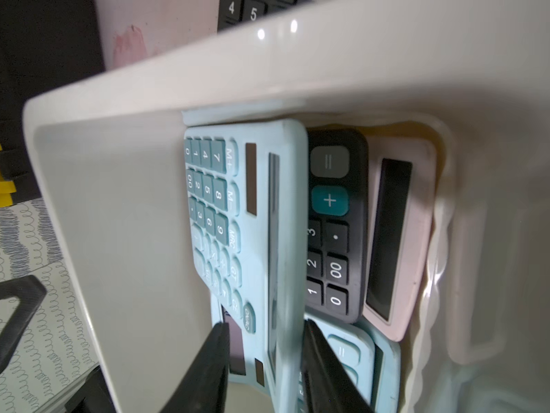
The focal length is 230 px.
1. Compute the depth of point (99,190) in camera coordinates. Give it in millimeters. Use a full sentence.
Looking through the camera, point (99,190) is about 143 millimeters away.
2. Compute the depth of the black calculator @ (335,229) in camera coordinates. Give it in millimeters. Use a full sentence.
Looking through the camera, the black calculator @ (335,229) is about 149 millimeters away.
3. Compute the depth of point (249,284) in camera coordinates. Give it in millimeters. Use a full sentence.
Looking through the camera, point (249,284) is about 129 millimeters away.
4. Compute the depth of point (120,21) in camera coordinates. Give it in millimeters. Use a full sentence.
Looking through the camera, point (120,21) is about 262 millimeters away.
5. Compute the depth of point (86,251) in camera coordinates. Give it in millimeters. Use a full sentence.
Looking through the camera, point (86,251) is about 143 millimeters away.
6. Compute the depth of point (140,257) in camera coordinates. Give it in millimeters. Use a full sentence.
Looking through the camera, point (140,257) is about 174 millimeters away.
